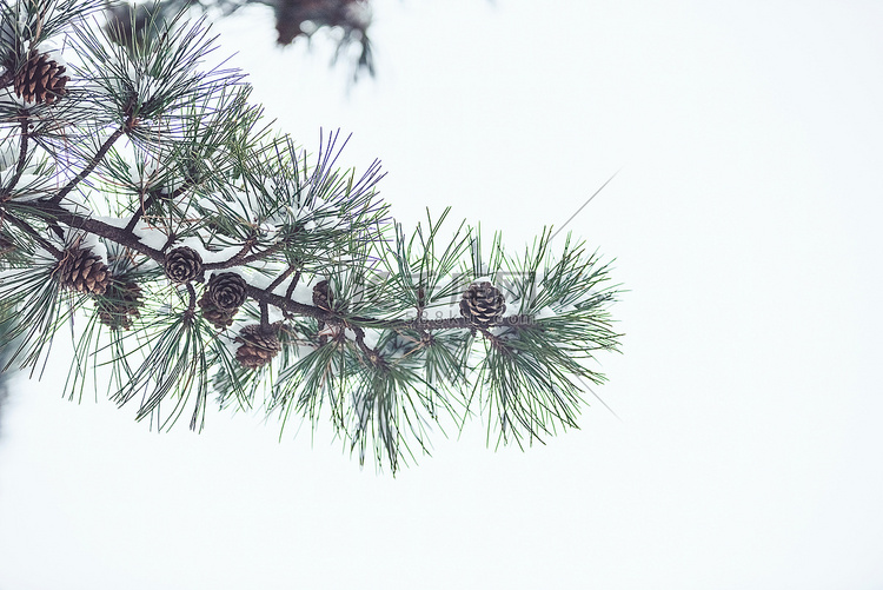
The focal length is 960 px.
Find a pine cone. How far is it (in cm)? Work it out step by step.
Position in the image: (40, 79)
Edge pixels: (14, 79), (67, 80)
Size in pixels = sqrt((67 - 14)**2 + (80 - 79)**2) = 53 px
Actual size ~ 4.7 cm
Depth = focal length * actual size / size in pixels = 960 * 4.7 / 53 = 85.1 cm
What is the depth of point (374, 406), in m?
1.068
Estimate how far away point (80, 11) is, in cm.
91.5
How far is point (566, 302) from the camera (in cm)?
103.1
